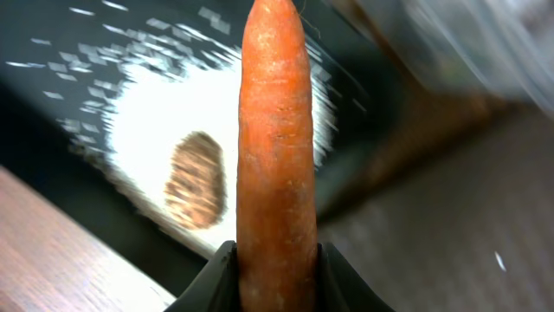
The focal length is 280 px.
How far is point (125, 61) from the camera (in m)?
0.187
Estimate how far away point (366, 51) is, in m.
0.187
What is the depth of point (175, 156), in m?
0.197
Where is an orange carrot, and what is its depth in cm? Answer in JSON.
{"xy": [275, 208], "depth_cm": 7.7}
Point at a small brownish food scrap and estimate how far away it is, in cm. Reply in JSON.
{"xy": [195, 191], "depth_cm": 19.9}
